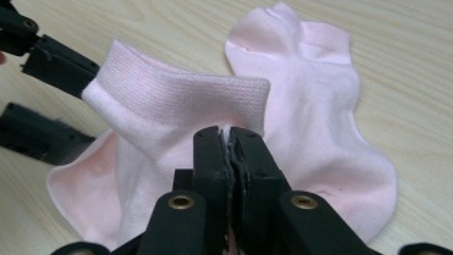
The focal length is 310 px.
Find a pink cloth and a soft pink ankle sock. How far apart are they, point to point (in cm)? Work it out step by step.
Pink cloth: at (156, 101), depth: about 11.2 cm
Soft pink ankle sock: at (283, 49), depth: about 22.5 cm
Difference across the image: about 9.1 cm
Depth difference = 22.5 - 11.2 = 11.3 cm
Straight-line distance = sqrt(difference across the image^2 + depth difference^2) = sqrt(9.1^2 + 11.3^2) = 14.5 cm
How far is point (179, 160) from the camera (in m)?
0.121
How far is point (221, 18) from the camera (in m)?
0.265
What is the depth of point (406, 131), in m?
0.195
